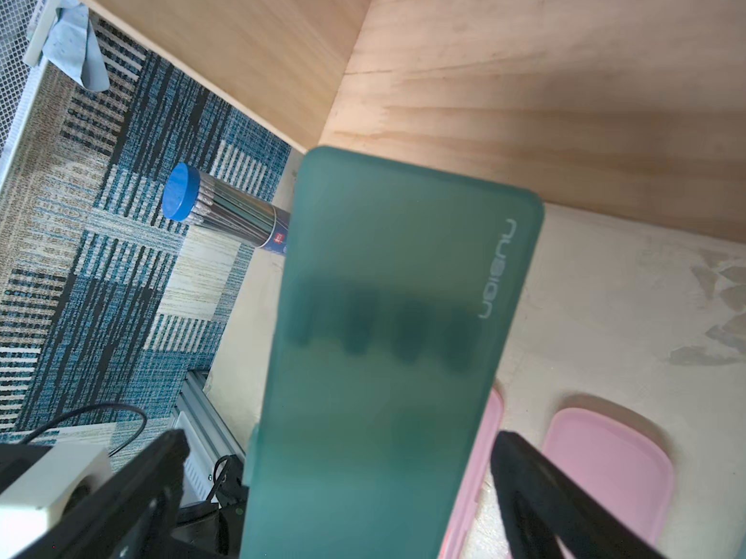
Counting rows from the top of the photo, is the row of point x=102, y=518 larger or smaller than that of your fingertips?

Larger.

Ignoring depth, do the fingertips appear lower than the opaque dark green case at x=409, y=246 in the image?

Yes.

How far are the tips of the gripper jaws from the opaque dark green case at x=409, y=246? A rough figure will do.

6 centimetres.

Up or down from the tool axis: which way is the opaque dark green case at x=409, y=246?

Up.

